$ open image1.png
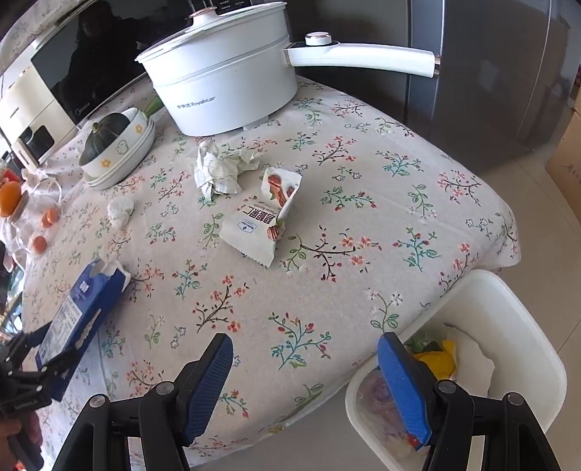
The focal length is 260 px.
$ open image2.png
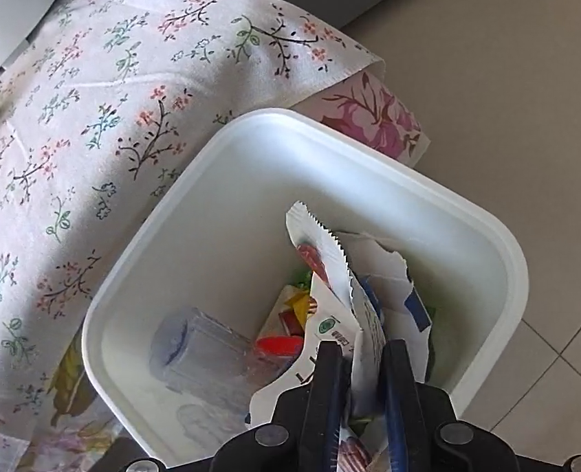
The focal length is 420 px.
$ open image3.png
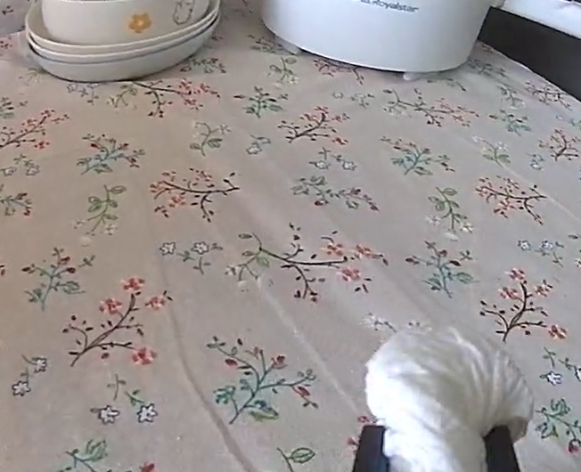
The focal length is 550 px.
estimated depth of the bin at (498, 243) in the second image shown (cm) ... 19.8
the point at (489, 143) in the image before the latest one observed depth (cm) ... 49.3
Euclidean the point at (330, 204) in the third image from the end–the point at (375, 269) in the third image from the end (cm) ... 8.1
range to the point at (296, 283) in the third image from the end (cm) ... 21.0
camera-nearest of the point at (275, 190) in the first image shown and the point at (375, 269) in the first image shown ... point at (375, 269) in the first image shown
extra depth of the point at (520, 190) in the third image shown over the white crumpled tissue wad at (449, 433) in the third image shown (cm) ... 26.9
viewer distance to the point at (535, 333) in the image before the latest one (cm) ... 39.8
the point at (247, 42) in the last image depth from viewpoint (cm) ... 49.3
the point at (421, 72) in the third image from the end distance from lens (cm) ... 25.2
